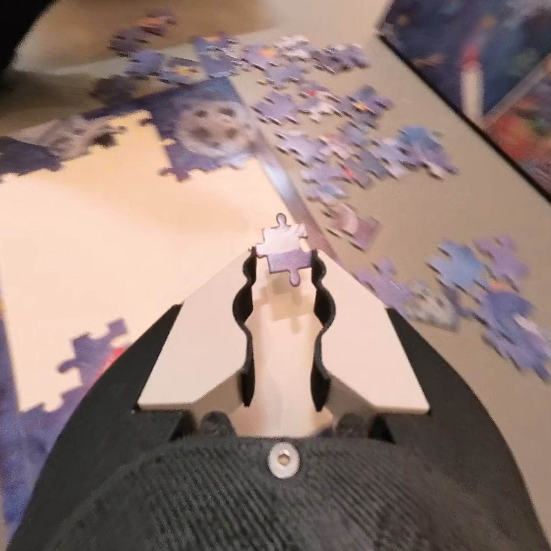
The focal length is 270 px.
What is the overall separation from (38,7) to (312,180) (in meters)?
0.226

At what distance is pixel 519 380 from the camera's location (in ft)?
0.506

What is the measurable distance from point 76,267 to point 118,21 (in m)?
0.258

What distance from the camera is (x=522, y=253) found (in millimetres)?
183

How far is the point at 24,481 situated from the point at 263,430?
0.120 meters

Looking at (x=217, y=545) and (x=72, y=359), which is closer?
(x=217, y=545)

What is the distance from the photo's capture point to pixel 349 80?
0.794 feet

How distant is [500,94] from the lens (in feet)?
0.665

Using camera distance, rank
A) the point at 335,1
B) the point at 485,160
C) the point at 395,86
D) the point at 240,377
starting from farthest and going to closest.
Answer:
the point at 335,1 > the point at 395,86 > the point at 485,160 > the point at 240,377

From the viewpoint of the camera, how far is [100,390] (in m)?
0.067

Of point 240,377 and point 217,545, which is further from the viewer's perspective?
point 240,377

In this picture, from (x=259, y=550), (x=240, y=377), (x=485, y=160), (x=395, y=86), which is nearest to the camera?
(x=259, y=550)

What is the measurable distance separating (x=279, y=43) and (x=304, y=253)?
240mm

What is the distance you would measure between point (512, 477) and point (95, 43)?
0.388m

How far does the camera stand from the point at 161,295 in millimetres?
171

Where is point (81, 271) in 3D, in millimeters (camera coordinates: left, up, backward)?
(124, 3, -176)

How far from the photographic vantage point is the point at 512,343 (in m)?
0.161

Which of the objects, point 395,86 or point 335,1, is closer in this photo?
point 395,86

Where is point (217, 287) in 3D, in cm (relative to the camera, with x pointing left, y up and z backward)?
(2.2, -0.4, -10.3)

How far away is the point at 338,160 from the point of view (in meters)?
0.210

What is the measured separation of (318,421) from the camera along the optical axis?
0.147 meters

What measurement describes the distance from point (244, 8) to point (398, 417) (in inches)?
14.94

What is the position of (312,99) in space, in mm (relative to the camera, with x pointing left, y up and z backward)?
(-33, 153, -232)
